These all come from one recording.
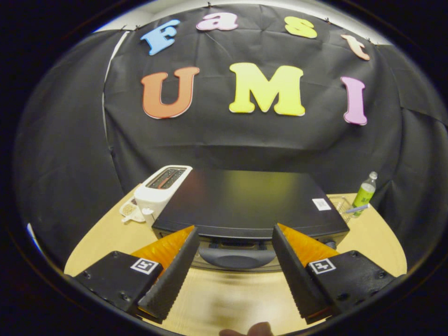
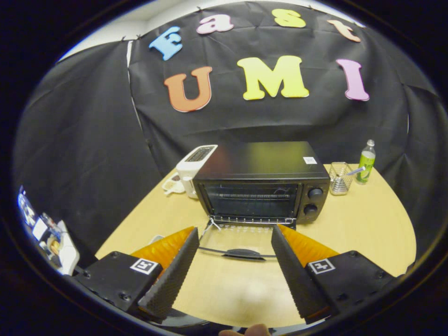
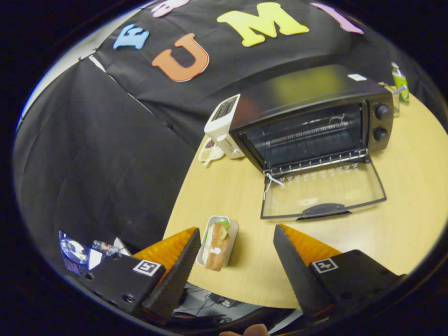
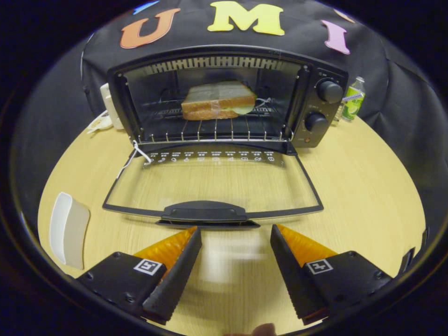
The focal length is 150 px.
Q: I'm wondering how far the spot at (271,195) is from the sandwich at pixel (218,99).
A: 16.2cm.
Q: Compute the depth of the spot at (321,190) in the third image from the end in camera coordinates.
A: 27.4cm.
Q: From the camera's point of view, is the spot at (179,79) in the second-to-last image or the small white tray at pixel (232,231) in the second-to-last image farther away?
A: The spot at (179,79) in the second-to-last image.
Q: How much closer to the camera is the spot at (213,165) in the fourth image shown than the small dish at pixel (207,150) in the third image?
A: 39.5cm.
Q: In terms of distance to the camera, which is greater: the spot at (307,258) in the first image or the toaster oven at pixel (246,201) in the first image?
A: The toaster oven at pixel (246,201) in the first image.
